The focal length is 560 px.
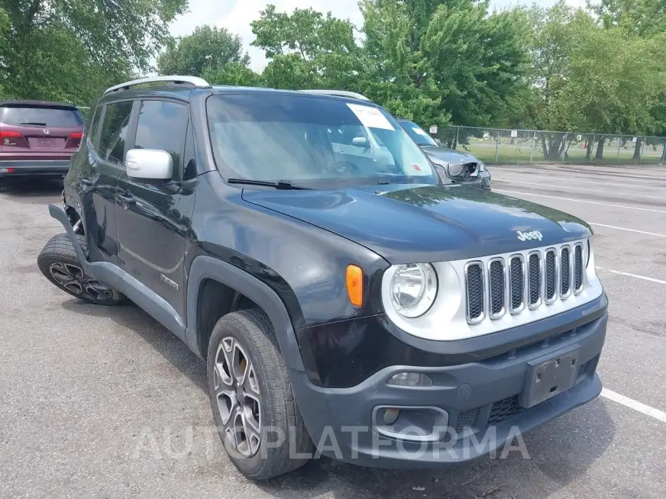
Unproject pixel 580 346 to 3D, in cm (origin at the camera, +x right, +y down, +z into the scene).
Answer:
(110, 43, 251)

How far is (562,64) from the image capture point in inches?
1508

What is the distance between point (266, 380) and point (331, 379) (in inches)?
13.5

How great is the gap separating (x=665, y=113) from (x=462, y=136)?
19.8 meters

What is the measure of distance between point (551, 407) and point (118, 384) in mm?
2538

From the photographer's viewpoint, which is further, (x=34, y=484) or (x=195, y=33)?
(x=195, y=33)

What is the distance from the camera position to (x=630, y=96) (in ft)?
108

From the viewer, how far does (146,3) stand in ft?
68.4

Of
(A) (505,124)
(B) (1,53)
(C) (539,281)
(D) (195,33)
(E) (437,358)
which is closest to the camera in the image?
(E) (437,358)

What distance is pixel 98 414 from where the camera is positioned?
3176 millimetres

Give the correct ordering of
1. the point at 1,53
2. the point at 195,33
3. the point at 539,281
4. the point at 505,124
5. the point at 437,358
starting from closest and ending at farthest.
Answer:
the point at 437,358, the point at 539,281, the point at 1,53, the point at 505,124, the point at 195,33

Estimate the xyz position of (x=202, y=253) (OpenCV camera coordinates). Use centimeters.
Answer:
(-64, 2, 277)

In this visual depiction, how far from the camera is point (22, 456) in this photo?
108 inches

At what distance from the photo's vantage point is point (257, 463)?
8.15ft

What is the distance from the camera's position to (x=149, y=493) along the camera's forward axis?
8.25 feet

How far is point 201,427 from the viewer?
3.07 m

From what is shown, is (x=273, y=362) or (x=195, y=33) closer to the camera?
(x=273, y=362)

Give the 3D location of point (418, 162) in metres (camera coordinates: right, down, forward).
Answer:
(0.57, -0.58, 3.79)

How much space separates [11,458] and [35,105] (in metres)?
9.47

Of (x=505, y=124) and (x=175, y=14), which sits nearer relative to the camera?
(x=175, y=14)

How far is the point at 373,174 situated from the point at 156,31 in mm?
21609

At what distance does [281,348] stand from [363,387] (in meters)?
0.39

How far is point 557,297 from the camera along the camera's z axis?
2556 mm
